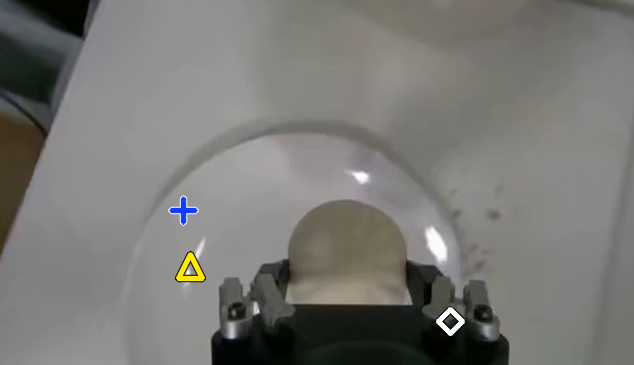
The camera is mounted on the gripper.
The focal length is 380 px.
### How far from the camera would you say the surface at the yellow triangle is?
0.339 meters

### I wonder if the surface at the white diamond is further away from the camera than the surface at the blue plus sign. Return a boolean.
false

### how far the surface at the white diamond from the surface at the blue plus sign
0.258 meters

